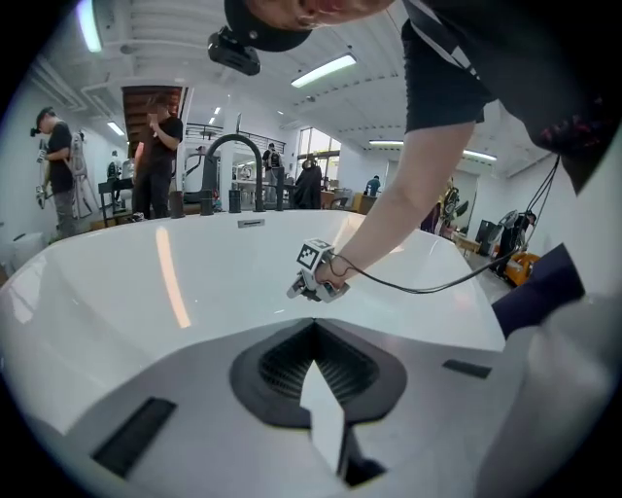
Report the depth value at the black arched faucet. In metres, please.
0.499 metres.

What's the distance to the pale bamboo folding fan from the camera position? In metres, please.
Not in this picture.

